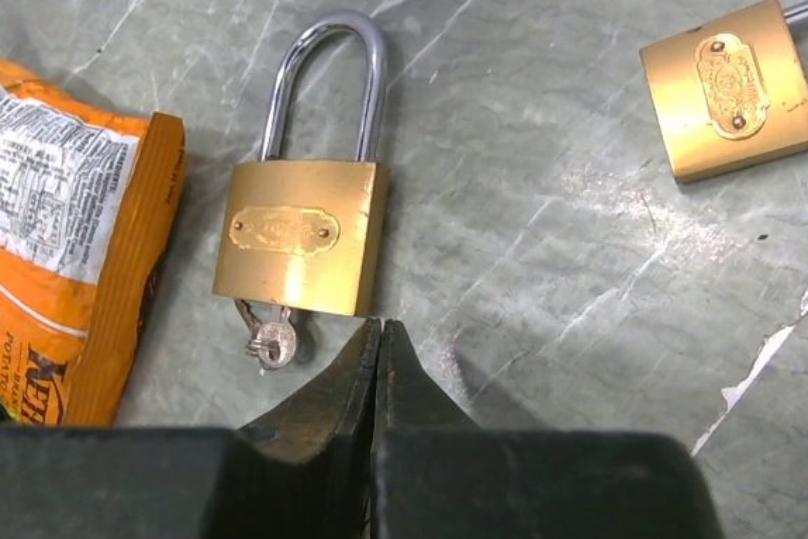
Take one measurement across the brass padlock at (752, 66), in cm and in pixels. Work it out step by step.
True span ≈ 3.7 cm
Edges: (738, 11), (777, 157)
Apparent span = sqrt((777 - 738)^2 + (157 - 11)^2) = 151 px
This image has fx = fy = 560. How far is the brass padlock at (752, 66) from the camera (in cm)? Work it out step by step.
Depth = focal length * true span / apparent span = 560 * 3.7 / 151 = 13.7 cm
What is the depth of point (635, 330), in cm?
14.3
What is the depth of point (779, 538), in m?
0.12
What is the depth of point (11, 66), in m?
0.28
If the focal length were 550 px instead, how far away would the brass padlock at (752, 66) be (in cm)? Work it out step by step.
Depth = focal length * true span / apparent span = 550 * 3.7 / 151 = 13.5 cm
